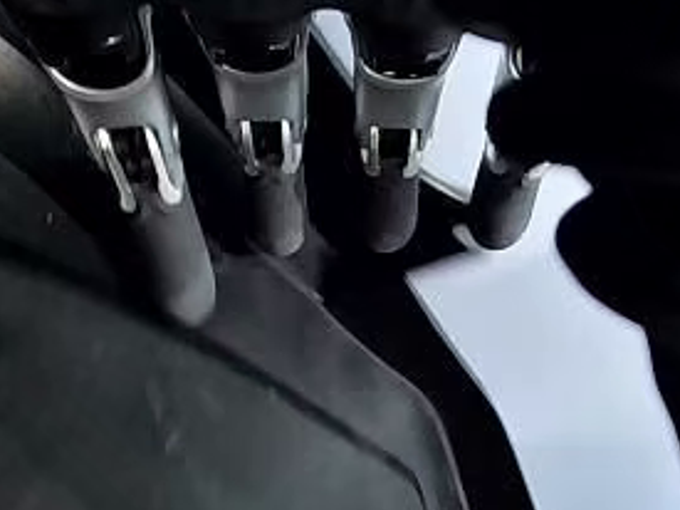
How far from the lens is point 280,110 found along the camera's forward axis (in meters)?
0.139

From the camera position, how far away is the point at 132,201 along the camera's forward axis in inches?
5.17

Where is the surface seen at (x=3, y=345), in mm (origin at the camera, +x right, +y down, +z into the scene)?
(-56, 15, 127)

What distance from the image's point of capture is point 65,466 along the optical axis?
0.124 m

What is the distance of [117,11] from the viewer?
9.6cm

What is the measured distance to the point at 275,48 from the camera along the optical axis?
12.9 centimetres

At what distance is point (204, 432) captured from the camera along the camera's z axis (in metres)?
0.151

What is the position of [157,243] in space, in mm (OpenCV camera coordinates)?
(-33, -2, 139)

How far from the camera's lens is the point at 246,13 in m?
0.083

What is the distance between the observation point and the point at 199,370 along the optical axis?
157 millimetres

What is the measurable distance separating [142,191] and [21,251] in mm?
29

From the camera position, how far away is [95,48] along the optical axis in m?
0.107

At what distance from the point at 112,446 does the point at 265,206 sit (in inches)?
2.20

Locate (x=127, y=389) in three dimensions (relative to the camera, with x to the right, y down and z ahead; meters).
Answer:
(-0.040, 0.025, 0.141)

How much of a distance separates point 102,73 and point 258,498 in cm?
9.1
